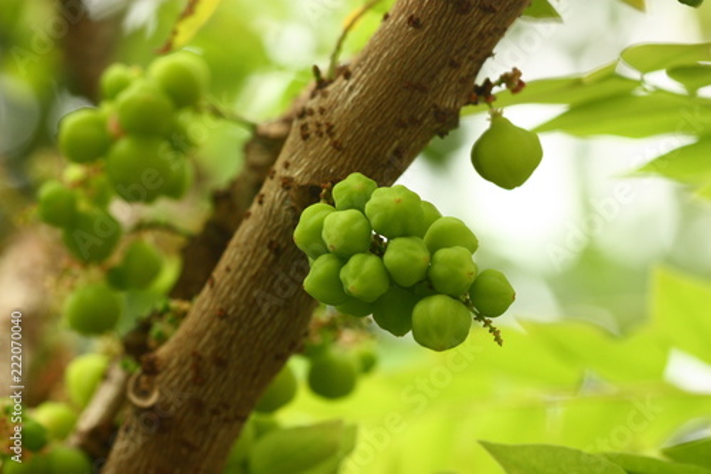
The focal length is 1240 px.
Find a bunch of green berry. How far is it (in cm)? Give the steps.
Location: (123, 171)
Edge pixels: (74, 328), (159, 57)
Apparent size = √((159 − 74)² + (328 − 57)²) = 284 px
Actual size ≈ 9.8 cm
Distance from the camera = focal length × actual size / apparent size = 1240 × 9.8 / 284 = 42.8 cm
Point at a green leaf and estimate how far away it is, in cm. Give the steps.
Location: (548, 460)
Edge pixels: (479, 441), (623, 471)
Apparent size = √((623 − 479)² + (471 − 441)²) = 147 px
Actual size ≈ 3.7 cm
Distance from the camera = focal length × actual size / apparent size = 1240 × 3.7 / 147 = 31.2 cm
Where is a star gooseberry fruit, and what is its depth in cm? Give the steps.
Location: (506, 153)
Edge pixels: (491, 118), (524, 181)
Apparent size = √((524 − 491)² + (181 − 118)²) = 71 px
Actual size ≈ 1.9 cm
Distance from the camera = focal length × actual size / apparent size = 1240 × 1.9 / 71 = 33.2 cm
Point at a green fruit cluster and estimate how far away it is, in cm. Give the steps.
Location: (397, 266)
Edge pixels: (300, 218), (496, 315)
Apparent size = √((496 − 300)² + (315 − 218)²) = 219 px
Actual size ≈ 5.1 cm
Distance from the camera = focal length × actual size / apparent size = 1240 × 5.1 / 219 = 28.9 cm
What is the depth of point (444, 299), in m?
0.286
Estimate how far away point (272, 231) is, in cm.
33.9
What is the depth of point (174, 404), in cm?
37.1
